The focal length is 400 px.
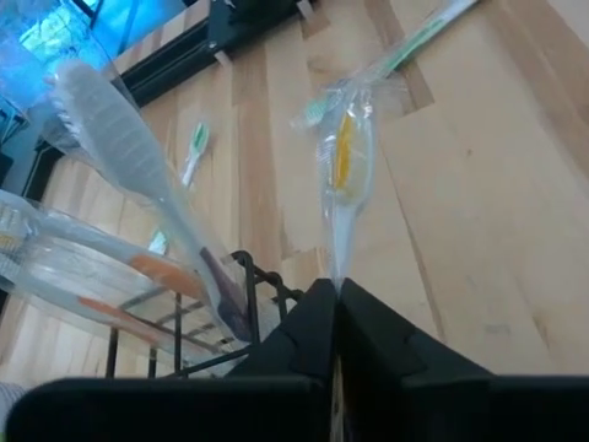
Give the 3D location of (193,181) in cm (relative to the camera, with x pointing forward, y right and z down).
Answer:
(37.3, -9.4, -3.7)

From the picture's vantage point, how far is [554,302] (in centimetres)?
18.1

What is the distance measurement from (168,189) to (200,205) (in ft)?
0.841

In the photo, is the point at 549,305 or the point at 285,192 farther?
the point at 285,192

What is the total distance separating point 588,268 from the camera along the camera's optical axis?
181 mm

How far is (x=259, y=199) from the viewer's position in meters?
0.315

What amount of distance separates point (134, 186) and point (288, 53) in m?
0.345

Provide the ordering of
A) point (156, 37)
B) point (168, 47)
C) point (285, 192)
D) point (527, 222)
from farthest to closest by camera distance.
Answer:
1. point (156, 37)
2. point (168, 47)
3. point (285, 192)
4. point (527, 222)

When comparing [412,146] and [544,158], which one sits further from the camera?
[412,146]

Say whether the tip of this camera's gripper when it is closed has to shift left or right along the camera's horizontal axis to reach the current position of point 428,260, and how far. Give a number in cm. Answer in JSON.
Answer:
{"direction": "right", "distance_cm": 6.4}

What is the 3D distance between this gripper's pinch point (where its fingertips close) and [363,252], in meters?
0.139

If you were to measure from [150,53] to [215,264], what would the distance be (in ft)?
1.844

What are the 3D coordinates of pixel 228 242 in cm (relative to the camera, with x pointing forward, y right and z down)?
(30.9, -5.1, 1.7)

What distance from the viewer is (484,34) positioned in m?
0.280

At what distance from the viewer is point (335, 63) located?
0.350 m

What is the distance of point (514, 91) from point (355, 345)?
0.764 feet

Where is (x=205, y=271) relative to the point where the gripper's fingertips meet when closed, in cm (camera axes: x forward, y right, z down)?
(0.7, -3.7, -0.5)

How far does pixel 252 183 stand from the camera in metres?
0.329

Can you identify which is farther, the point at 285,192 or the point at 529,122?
the point at 285,192

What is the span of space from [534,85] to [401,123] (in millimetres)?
83

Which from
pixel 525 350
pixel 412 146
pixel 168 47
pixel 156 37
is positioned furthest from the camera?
pixel 156 37

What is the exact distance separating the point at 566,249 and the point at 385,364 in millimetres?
172

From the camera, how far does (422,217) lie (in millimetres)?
236

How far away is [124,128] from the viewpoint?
8.6 centimetres

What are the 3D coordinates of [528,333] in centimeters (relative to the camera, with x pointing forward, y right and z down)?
(18.1, 10.8, 5.2)

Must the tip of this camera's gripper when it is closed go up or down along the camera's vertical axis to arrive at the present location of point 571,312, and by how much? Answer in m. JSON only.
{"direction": "down", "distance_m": 0.021}

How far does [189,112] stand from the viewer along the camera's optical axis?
43.9 centimetres
